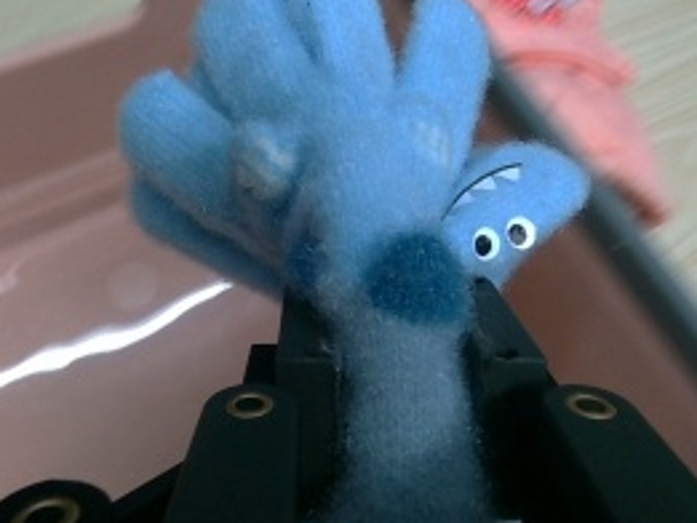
If I drew a straight line from the surface at (503,14) to the surface at (321,300), how long would it be? Reply in plain English.

Just about 6.4 inches.

Which sits in front relative to the camera, the surface at (503,14) or the surface at (548,420)? Reply in plain English.

The closer one is the surface at (548,420).

what depth is the surface at (642,169) at
Reply in plain English.

7.8 inches, roughly.

Taking the surface at (393,342) as the closer one, how much farther is the surface at (140,28)? Reply in plain English.

The surface at (140,28) is farther by 3.5 inches.

How far does the surface at (393,342) sit from the surface at (642,169)? Reply in plain English.

It comes to 6.1 inches.

